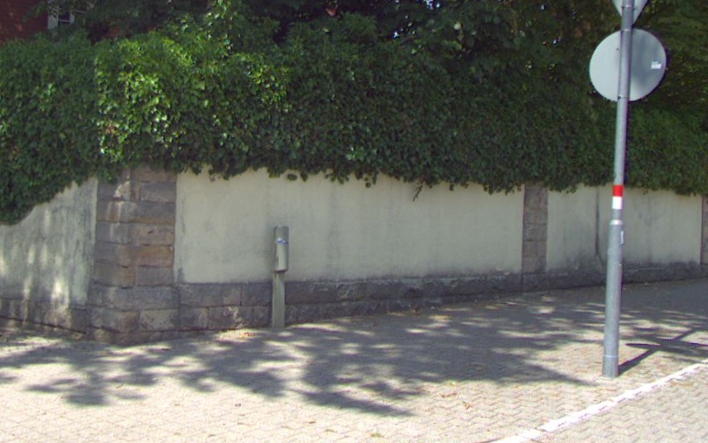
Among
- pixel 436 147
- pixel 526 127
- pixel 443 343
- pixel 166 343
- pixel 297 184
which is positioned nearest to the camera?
pixel 166 343

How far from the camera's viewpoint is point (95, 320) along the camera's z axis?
8487mm

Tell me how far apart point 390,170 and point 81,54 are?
4060 mm

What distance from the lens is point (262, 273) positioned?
9.48 metres

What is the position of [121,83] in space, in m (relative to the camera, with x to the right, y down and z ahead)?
(-2.30, -1.32, 8.23)

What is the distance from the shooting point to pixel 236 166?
29.8 feet

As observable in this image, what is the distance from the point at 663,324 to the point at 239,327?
15.3 feet

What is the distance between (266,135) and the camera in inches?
361

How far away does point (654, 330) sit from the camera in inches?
387

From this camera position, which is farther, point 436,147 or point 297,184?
point 436,147

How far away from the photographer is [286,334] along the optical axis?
895cm

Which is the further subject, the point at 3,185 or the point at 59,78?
the point at 3,185

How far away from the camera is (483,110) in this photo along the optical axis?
1151 centimetres

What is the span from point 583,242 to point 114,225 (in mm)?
7969

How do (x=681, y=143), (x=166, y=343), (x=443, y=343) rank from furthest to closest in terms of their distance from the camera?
(x=681, y=143)
(x=443, y=343)
(x=166, y=343)

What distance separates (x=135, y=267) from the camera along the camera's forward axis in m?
8.30

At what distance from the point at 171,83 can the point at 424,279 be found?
14.4ft

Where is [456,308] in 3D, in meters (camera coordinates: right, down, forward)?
(1.22, 1.03, 10.98)

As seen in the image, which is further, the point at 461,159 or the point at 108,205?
the point at 461,159

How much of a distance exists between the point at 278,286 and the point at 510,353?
8.26ft

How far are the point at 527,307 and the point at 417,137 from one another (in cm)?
248

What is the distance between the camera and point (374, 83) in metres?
10.0

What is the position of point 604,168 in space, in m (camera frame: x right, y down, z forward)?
(3.68, -0.78, 13.89)
